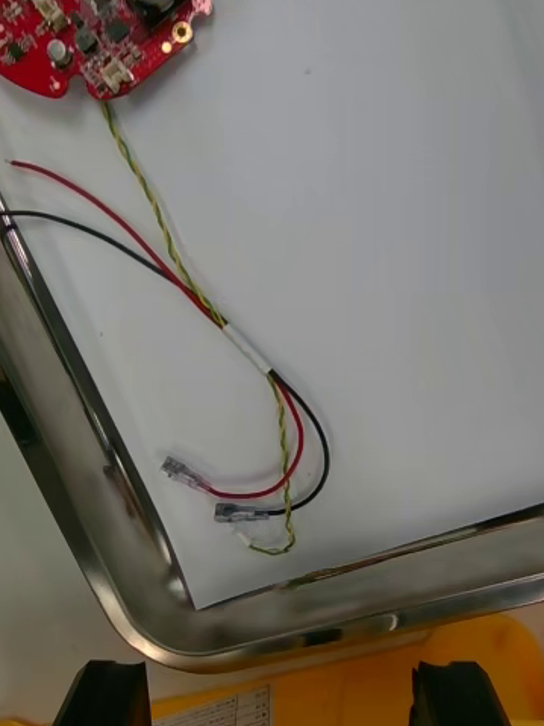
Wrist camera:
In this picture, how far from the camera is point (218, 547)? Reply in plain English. Roughly 10.1 inches.
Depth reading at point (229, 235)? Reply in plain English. Around 8.8 inches.
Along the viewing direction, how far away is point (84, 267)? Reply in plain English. About 9.2 inches.
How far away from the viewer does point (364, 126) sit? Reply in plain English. Roughly 8.2 inches.
